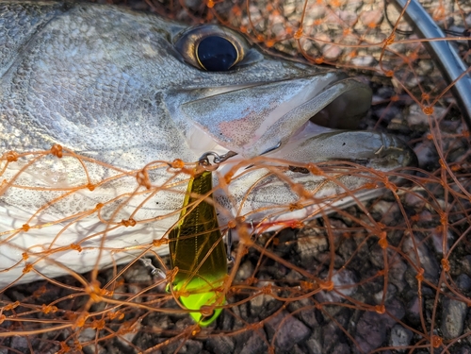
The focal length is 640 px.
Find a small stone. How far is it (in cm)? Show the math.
Position in the image: (453, 317)
Edge pixels: (450, 338), (454, 300)
Apparent size = √((454 − 450)² + (338 − 300)²) = 38 px
Actual size ≈ 1.6 cm
Distance from the camera = focal length × actual size ÷ apparent size = 640 × 1.6 ÷ 38 = 26.9 cm
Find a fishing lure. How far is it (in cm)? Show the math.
Position in the image: (199, 252)
Edge pixels: (197, 169), (201, 324)
Apparent size = √((201 − 197)² + (324 − 169)²) = 155 px
Actual size ≈ 6.0 cm
Distance from the camera = focal length × actual size ÷ apparent size = 640 × 6.0 ÷ 155 = 24.8 cm
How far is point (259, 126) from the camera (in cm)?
22.8
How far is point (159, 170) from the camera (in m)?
0.230
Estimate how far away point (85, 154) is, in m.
0.228
